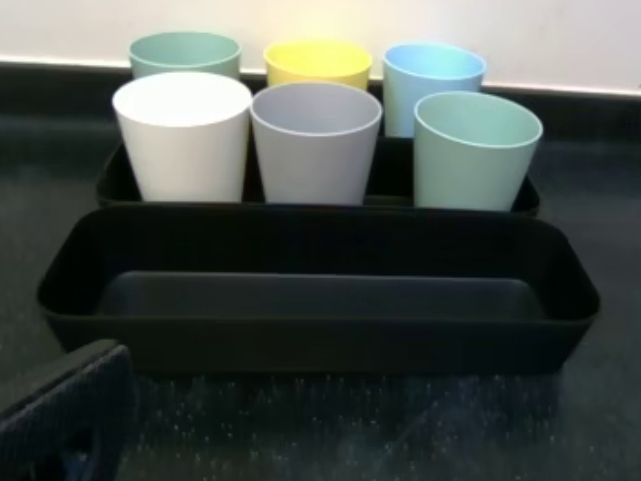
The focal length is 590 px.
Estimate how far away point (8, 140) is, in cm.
45.7
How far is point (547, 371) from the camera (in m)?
0.294
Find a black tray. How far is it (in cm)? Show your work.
Pixel: (313, 347)
Endpoints: (39, 289), (594, 289)
Size in pixels = 594 - 39 = 555 px
Real size: about 26.3 cm
Distance from the camera = focal length * real size / size in pixels = 590 * 26.3 / 555 = 28.0 cm
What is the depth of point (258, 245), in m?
0.332
